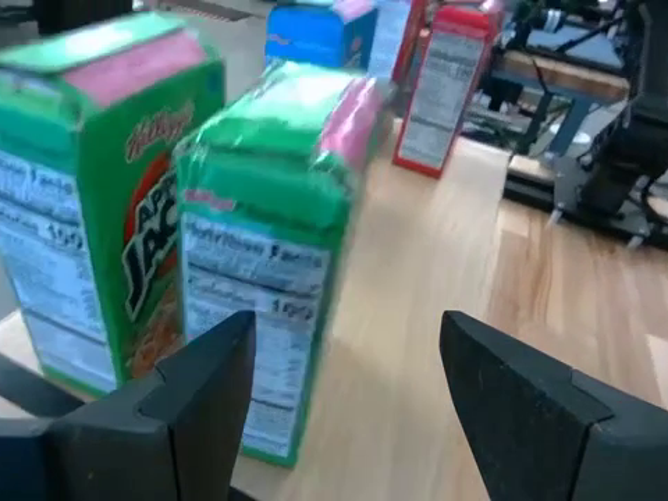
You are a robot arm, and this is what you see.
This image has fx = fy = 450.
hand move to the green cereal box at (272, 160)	2 centimetres to the left, 4 centimetres up, 0 centimetres back
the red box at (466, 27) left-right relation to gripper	Right
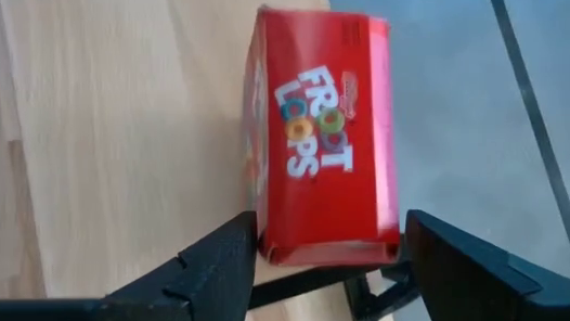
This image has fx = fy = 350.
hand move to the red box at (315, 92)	1 centimetre to the left, 4 centimetres up, 0 centimetres forward
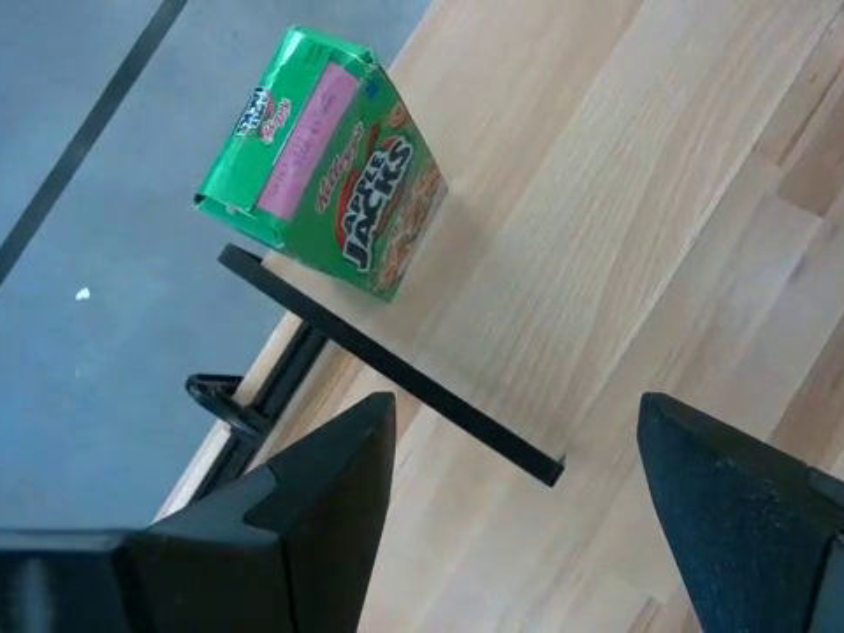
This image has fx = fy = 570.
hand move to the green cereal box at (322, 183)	6 centimetres to the left, 3 centimetres up, 11 centimetres forward
